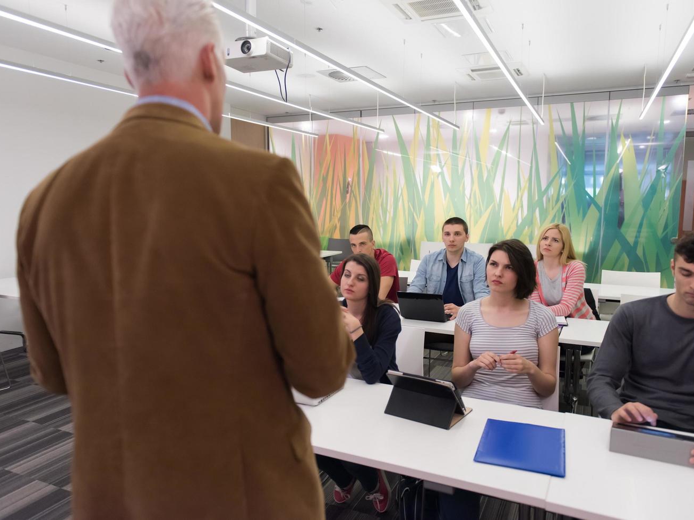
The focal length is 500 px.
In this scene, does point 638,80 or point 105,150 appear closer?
point 105,150

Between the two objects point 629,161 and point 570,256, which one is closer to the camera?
point 570,256

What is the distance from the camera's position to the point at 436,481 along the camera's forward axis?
1500 mm

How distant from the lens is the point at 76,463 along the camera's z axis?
0.78m

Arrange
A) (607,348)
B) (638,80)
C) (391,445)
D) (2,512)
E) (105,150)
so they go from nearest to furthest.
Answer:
(105,150), (391,445), (607,348), (2,512), (638,80)

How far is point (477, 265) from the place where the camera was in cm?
418

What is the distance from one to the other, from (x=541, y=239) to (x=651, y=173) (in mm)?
3845

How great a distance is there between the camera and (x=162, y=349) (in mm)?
699

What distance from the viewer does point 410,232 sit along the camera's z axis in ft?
28.2

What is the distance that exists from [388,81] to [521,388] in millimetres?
5527

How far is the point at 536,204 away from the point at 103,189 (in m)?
7.55

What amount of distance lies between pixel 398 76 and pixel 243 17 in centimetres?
405

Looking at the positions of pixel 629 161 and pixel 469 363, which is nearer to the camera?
pixel 469 363

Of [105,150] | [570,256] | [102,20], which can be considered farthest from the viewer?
[102,20]

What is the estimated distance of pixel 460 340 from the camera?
2485 mm

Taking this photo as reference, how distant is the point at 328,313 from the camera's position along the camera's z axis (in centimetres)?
73

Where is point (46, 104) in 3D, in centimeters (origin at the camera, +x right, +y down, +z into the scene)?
(-359, -186, 605)

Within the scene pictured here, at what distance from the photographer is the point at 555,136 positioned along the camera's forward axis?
24.2 feet

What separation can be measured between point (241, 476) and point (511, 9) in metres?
4.72

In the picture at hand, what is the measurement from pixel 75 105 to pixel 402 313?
5223 millimetres

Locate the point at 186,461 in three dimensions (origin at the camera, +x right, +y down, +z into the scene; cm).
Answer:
(-23, 29, 72)

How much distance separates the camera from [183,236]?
681 mm

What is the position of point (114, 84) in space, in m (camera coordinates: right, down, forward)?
(-3.22, -2.43, 6.99)
